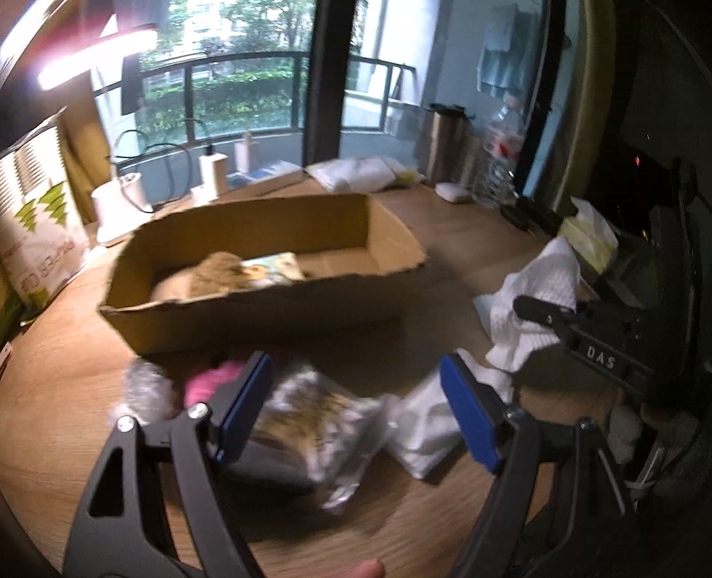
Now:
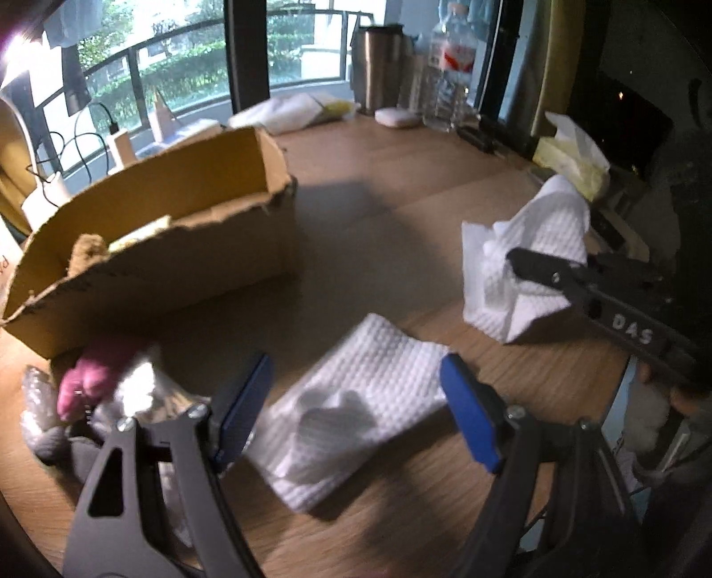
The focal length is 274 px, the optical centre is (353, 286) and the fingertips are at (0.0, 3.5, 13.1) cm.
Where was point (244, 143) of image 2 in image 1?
[357, 205]
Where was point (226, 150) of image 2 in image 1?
[342, 208]
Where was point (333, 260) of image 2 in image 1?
[426, 310]
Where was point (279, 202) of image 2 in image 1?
[418, 270]
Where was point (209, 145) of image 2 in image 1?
[327, 200]
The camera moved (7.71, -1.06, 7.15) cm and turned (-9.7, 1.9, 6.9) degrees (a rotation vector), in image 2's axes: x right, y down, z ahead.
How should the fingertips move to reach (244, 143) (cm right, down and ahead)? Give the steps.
Match in image 1: (357, 205)
Lens distortion: too large to triangulate
Depth ≈ 20.2 cm
Right of the camera ≈ -9.6 cm
Down from the camera ≈ -12.6 cm
From the fingertips = (right, down, depth) − fingertips = (-9.6, -12.6, 20.2) − (0.0, 3.5, 13.1) = (-9.6, -16.1, 7.1) cm
If I closed now, would that point be between the fingertips? no
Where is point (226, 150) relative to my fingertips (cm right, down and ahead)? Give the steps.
Match in image 1: (342, 208)
Lens distortion: too large to triangulate
Depth ≈ 19.9 cm
Right of the camera ≈ -11.1 cm
Down from the camera ≈ -11.9 cm
From the fingertips = (right, down, depth) − fingertips = (-11.1, -11.9, 19.9) − (0.0, 3.5, 13.1) = (-11.1, -15.4, 6.8) cm
If I closed now, would that point be between the fingertips? no
